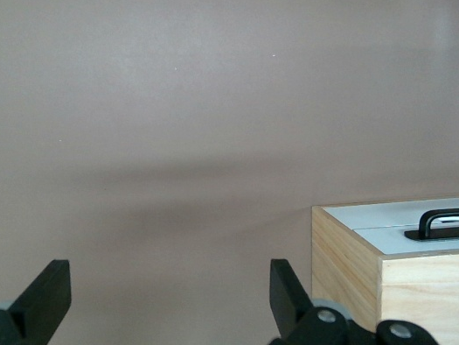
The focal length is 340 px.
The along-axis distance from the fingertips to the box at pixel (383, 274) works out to 22 cm.
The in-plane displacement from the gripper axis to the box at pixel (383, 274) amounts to 23 cm right and 12 cm down.
